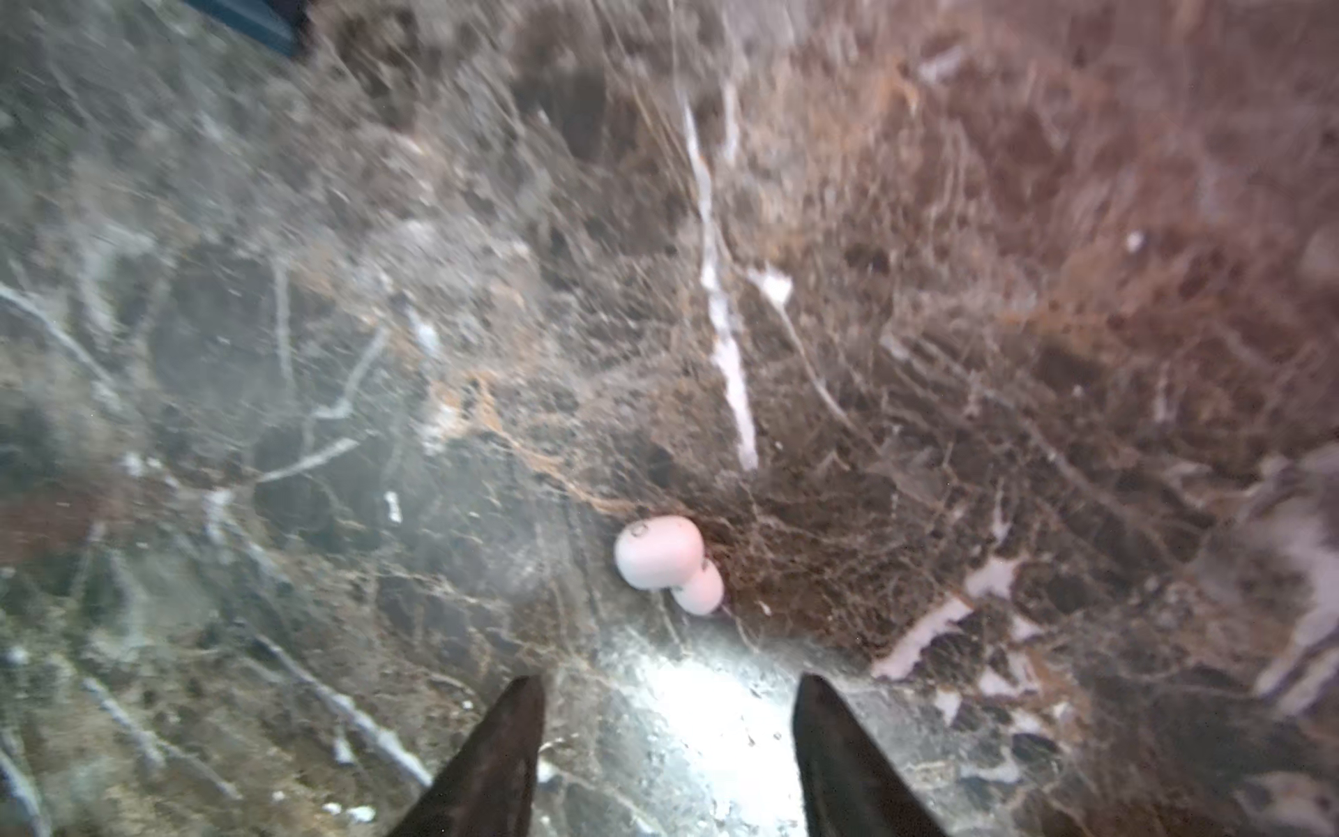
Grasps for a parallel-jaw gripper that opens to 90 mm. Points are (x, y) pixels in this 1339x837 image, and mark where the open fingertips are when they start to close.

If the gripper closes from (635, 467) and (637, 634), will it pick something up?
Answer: Yes

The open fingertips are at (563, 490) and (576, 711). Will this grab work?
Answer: No

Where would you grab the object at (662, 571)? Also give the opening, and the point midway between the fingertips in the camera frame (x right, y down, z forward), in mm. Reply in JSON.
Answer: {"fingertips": [[667, 640], [670, 474]], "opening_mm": 40, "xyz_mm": [1, 30, 120]}

